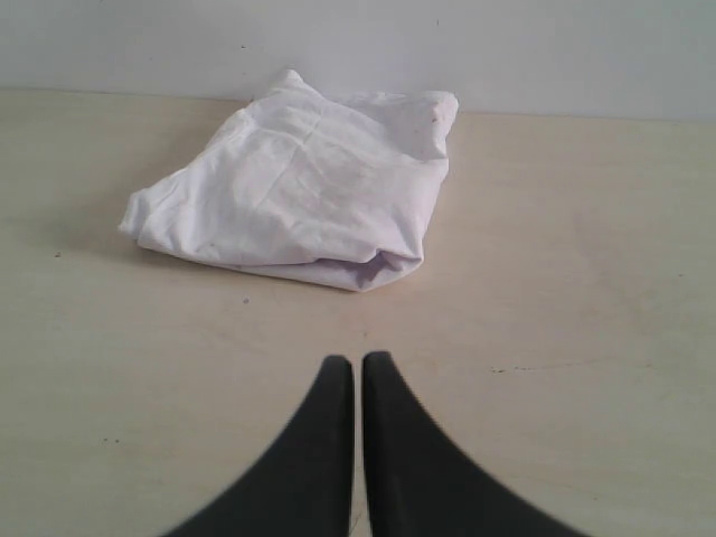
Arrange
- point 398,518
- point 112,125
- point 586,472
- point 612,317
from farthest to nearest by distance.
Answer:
1. point 112,125
2. point 612,317
3. point 586,472
4. point 398,518

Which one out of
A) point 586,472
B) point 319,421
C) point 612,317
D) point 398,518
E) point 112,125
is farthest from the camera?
point 112,125

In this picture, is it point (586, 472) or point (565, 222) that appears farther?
point (565, 222)

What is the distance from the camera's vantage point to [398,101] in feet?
2.01

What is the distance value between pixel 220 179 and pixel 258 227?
77mm

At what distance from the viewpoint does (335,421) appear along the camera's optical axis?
3.34 inches

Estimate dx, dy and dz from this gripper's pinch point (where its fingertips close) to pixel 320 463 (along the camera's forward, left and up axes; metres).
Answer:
(-0.047, 0.004, 0.003)

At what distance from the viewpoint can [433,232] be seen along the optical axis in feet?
1.52

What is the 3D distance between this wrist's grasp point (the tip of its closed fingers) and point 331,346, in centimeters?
24.5

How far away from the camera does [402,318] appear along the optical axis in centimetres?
38.2

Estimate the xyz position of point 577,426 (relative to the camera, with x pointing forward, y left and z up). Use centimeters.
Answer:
(31.3, -12.4, -10.2)

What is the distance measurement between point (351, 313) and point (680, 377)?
0.21 meters

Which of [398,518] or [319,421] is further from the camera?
[319,421]

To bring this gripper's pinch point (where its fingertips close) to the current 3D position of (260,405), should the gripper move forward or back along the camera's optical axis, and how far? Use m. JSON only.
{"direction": "forward", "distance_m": 0.205}

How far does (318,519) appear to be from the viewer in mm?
60

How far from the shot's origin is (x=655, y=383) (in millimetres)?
337

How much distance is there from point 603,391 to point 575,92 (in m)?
0.39

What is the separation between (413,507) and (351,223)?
1.107 feet

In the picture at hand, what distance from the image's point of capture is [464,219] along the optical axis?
478mm

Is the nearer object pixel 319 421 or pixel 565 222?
pixel 319 421

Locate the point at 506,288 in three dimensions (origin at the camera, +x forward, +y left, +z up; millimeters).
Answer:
(407, -110, -31)

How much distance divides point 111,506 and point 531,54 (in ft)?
1.82

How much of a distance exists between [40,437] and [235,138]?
12.43 inches

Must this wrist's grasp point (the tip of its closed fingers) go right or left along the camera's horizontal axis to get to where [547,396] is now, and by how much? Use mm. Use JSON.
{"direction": "right", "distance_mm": 114}

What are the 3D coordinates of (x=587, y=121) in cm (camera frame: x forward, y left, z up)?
(63.6, -26.5, 14.2)

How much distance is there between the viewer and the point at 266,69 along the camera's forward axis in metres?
0.66

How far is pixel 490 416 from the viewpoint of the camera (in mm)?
318
